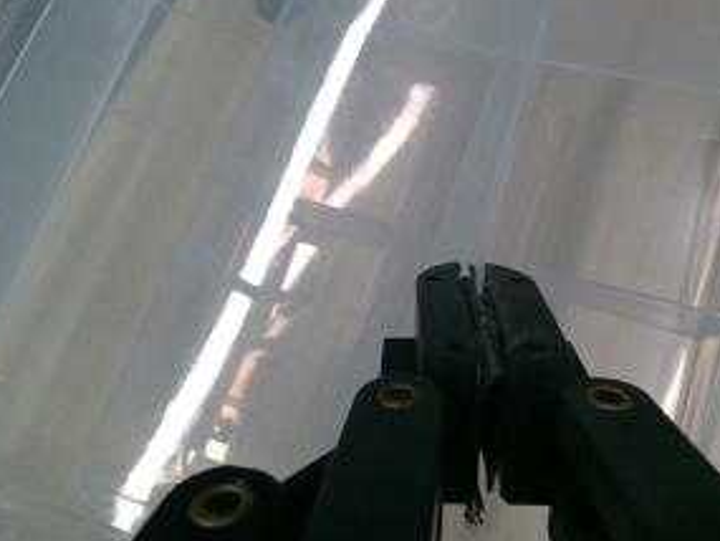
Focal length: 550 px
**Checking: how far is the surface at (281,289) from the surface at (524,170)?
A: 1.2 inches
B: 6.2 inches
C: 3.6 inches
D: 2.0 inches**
B: 6.2 inches

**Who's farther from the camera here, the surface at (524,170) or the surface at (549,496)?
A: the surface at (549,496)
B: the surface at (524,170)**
B: the surface at (524,170)

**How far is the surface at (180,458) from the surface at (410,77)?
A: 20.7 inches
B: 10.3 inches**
B: 10.3 inches

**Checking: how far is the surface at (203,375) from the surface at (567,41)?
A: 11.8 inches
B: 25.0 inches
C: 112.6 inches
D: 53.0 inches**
A: 11.8 inches

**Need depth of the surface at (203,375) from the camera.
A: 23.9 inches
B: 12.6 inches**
B: 12.6 inches

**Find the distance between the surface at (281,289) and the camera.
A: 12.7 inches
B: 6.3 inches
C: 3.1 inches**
A: 12.7 inches

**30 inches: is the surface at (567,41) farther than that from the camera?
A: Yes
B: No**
B: No

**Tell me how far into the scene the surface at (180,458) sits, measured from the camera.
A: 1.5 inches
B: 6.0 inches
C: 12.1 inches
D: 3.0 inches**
C: 12.1 inches

